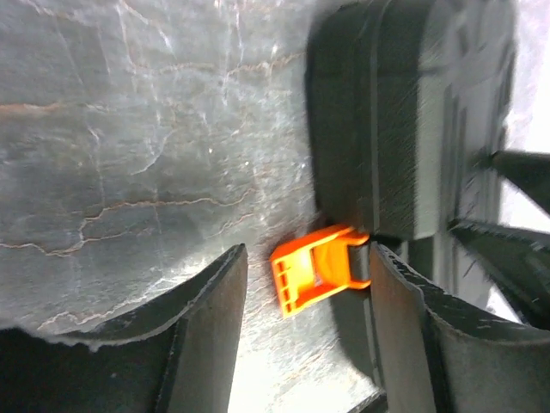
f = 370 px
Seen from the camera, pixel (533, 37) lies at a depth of 526 millimetres.
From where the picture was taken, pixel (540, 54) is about 584 millimetres away.
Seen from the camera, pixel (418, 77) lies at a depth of 141 millimetres.
